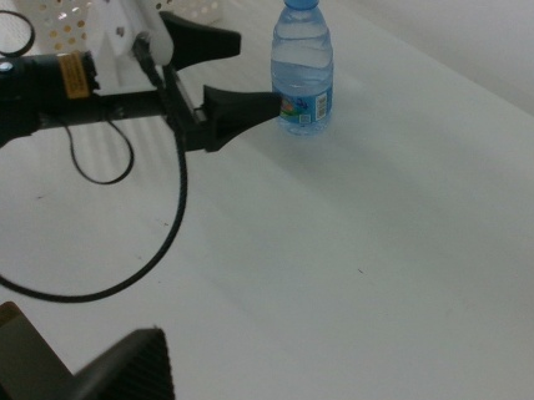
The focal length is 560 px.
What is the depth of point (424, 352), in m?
0.478
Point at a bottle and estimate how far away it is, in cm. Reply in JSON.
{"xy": [302, 69], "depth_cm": 55.6}
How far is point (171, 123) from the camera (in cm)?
43.2
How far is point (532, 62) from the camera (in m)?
0.706
